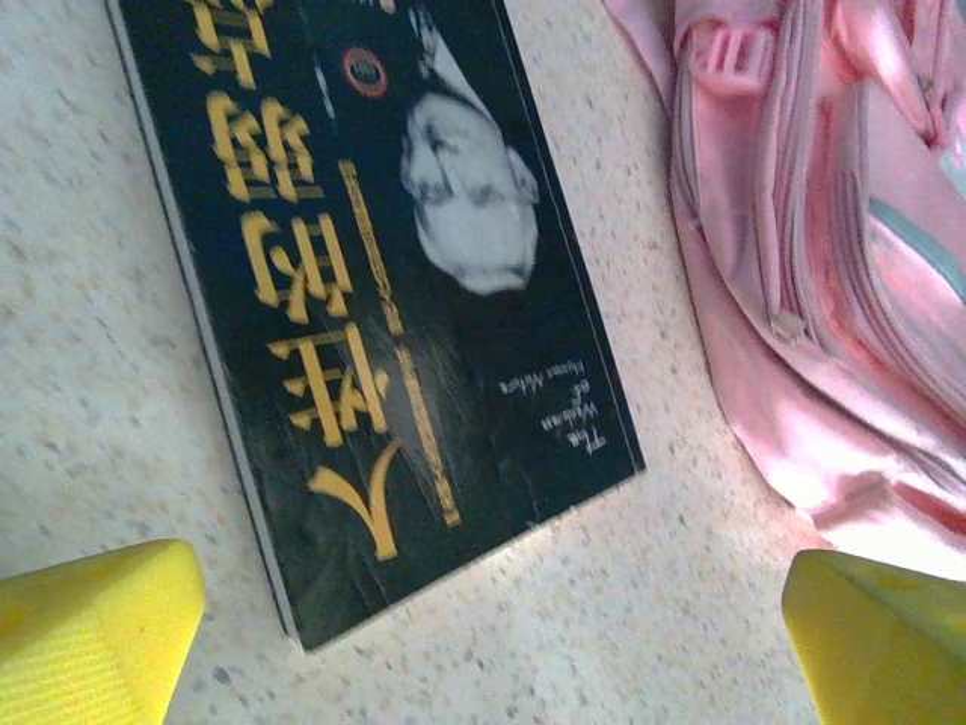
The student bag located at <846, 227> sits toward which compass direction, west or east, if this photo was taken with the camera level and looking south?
west
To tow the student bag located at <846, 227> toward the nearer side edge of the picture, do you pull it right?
yes
